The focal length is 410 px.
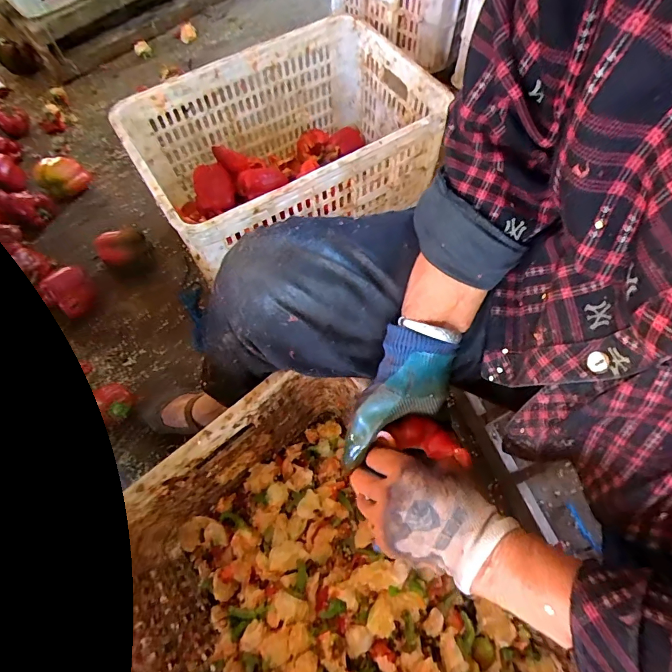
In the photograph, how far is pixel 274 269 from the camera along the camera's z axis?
0.37 m

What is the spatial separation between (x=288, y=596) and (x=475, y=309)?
1.450 ft

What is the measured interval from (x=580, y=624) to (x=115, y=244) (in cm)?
91.1

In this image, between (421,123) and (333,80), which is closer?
(421,123)

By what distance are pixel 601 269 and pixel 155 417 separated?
2.360 feet

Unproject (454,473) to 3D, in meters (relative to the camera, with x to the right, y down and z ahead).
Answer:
(0.102, 0.119, 0.358)

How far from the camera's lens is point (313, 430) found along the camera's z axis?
71.9 centimetres

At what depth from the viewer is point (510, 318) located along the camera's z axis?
372 mm

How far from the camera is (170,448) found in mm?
748

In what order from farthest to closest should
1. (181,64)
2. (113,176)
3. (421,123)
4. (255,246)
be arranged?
(181,64), (113,176), (421,123), (255,246)

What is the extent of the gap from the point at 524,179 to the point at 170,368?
698 mm

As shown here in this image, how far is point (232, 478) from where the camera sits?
611 millimetres

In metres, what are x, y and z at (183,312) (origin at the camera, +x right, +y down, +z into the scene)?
(-0.319, -0.050, 0.864)

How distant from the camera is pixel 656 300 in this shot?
0.19m

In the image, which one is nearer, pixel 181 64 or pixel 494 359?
pixel 494 359

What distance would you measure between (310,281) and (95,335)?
2.179ft

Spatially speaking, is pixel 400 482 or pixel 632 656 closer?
pixel 632 656

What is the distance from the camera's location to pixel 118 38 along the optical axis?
3.851 ft

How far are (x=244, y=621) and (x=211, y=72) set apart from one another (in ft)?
2.92

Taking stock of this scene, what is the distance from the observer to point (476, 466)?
73.3 cm

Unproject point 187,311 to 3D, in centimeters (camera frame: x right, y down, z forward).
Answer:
(-31.0, -5.1, 86.3)

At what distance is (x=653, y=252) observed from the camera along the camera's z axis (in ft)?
0.63

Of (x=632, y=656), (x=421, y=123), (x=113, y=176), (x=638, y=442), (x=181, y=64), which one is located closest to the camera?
(x=632, y=656)
